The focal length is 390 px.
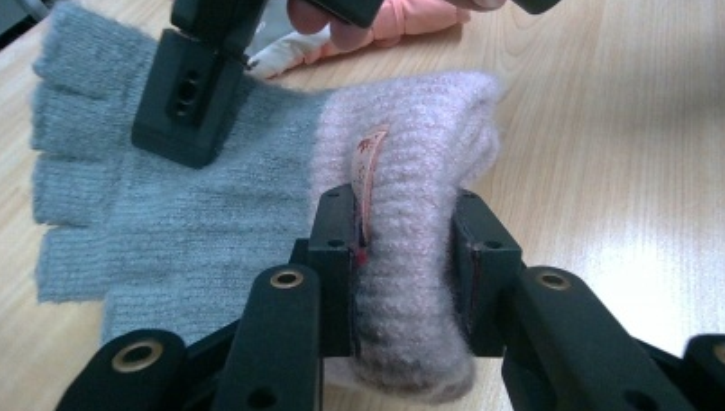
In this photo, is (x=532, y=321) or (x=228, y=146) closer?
(x=532, y=321)

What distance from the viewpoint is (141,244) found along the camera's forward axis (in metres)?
0.12

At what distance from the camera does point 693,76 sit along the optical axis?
218 mm

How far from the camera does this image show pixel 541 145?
0.21m

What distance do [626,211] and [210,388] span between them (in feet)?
0.62

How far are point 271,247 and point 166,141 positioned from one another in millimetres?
49

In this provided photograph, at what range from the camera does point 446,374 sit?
0.08 meters

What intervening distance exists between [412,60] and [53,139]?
21.0 centimetres

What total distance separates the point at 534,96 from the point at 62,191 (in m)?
0.23

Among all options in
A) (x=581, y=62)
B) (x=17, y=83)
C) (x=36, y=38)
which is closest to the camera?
(x=581, y=62)

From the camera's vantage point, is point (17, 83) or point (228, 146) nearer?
point (228, 146)

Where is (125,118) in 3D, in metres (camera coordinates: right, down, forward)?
(-0.080, -0.029, 0.130)

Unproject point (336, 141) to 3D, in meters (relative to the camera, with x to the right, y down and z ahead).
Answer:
(-0.008, -0.020, 0.120)

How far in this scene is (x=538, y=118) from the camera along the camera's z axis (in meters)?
0.22

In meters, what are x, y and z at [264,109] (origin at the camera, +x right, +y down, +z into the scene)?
(-0.032, -0.032, 0.129)

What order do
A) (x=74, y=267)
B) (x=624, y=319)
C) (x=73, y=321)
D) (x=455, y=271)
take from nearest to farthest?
1. (x=455, y=271)
2. (x=74, y=267)
3. (x=624, y=319)
4. (x=73, y=321)

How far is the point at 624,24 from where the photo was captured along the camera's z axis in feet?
0.83

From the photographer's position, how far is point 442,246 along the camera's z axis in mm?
89

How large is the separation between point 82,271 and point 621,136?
24.4cm

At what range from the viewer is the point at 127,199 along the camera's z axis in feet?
0.42

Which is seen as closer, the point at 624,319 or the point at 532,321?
the point at 532,321

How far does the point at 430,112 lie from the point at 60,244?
0.388ft

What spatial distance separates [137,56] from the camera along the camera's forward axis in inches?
5.06
